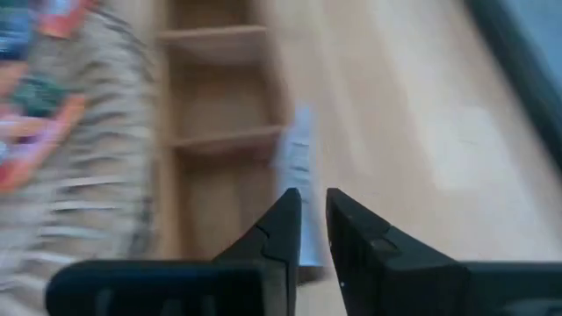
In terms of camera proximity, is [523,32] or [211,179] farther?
[523,32]

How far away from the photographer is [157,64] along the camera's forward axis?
22.3 centimetres

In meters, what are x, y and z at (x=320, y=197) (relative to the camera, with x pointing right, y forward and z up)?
(0.028, 0.198, -0.028)

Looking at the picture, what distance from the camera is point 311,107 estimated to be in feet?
0.734

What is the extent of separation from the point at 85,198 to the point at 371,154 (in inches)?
7.75

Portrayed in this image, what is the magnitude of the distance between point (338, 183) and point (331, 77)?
9.2cm

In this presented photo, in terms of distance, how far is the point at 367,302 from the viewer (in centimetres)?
6.9

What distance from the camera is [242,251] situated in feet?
0.201

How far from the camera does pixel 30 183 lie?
0.587 ft

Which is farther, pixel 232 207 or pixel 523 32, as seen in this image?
pixel 523 32

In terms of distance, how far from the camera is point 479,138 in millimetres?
229

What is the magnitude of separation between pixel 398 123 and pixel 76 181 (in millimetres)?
234

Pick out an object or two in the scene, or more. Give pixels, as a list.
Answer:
- box [220, 132]

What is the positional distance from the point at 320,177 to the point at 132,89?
0.506 feet

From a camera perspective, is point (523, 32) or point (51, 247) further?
point (523, 32)

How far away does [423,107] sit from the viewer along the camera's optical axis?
9.25 inches

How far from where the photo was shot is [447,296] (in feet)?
0.138

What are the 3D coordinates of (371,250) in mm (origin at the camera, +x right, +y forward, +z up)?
(21, 66, -22)
